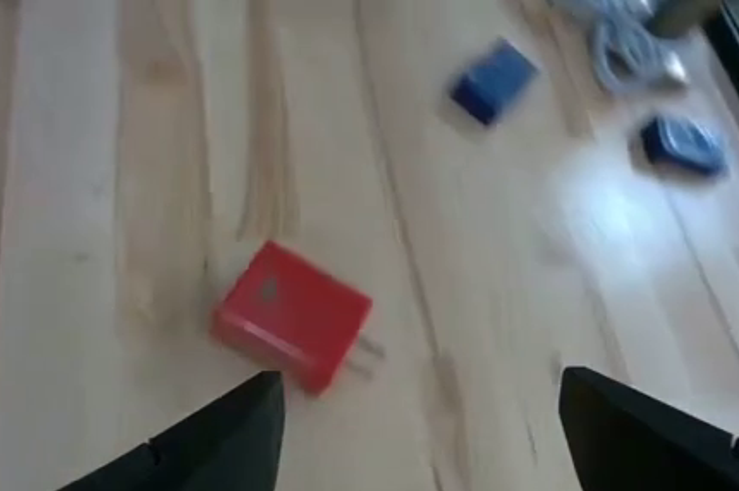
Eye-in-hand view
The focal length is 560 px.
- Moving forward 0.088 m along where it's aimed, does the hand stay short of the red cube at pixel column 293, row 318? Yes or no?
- Yes.
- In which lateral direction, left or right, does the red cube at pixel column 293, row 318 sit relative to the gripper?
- Left.
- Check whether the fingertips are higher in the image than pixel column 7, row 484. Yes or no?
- Yes.
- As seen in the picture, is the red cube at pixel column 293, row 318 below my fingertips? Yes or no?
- No.
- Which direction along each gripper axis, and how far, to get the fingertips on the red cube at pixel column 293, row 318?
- Left 0.051 m; down 0.033 m; forward 0.128 m.
